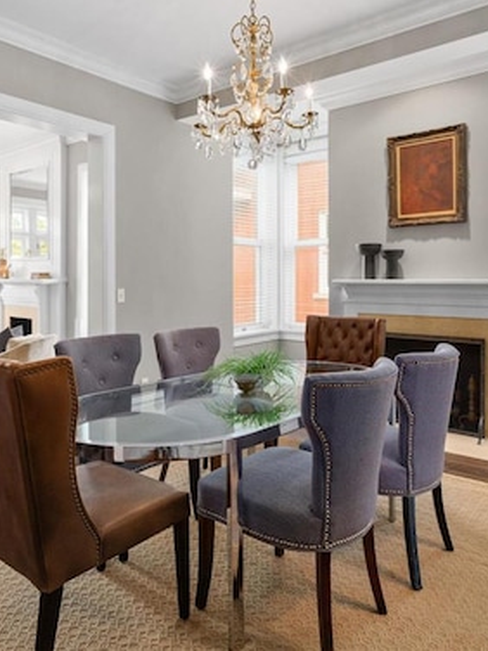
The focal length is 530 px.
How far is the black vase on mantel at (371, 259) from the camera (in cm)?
461.3
